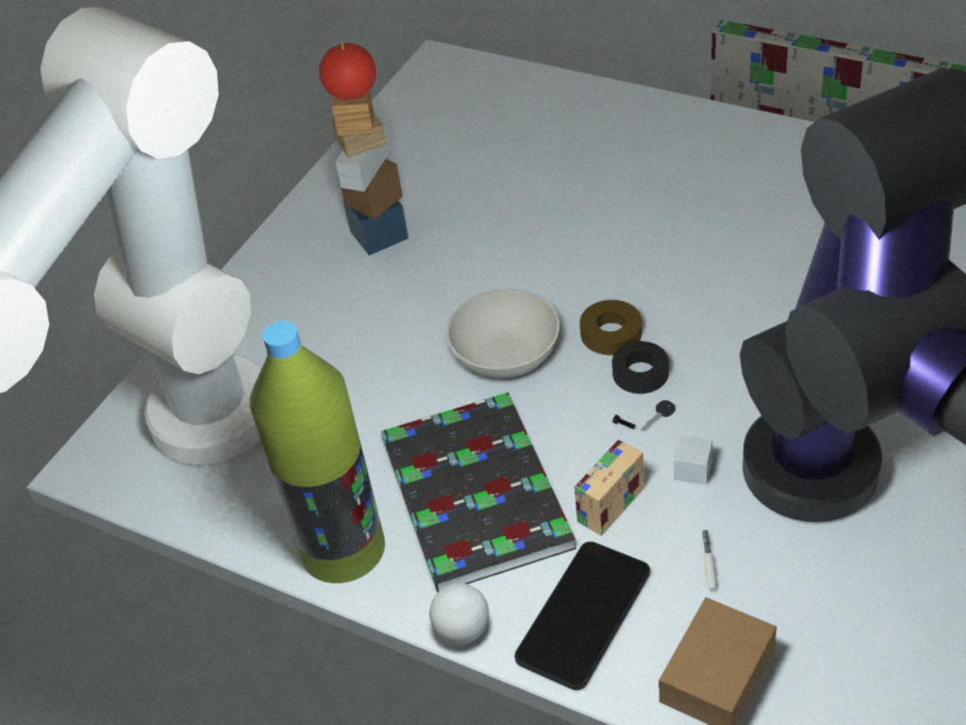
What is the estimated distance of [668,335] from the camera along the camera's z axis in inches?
62.44

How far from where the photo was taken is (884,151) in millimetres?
1006

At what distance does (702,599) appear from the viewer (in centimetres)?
134.0

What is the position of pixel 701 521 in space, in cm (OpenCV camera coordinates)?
(21.9, 15.9, 140.4)

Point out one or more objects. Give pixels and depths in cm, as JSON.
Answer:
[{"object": "phone", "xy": [582, 615], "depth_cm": 133.2}, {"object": "ball", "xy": [458, 614], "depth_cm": 129.6}]

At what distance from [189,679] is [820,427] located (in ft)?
4.705

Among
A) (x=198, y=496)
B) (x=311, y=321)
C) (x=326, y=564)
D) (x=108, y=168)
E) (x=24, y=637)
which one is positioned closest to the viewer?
(x=108, y=168)

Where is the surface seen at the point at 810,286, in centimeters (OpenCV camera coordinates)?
(28.0, -6.5, 119.9)

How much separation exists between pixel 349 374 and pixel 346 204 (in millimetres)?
240

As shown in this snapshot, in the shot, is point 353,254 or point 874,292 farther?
point 353,254

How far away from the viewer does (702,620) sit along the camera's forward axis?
4.194 ft

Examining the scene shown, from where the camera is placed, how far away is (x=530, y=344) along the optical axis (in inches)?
62.69

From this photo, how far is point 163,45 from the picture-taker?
1217 mm

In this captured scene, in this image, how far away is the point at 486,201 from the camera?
178.1cm

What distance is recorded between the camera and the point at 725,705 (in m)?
1.217

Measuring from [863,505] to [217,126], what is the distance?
8.069 feet

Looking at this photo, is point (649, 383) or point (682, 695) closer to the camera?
point (682, 695)

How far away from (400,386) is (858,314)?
664 mm
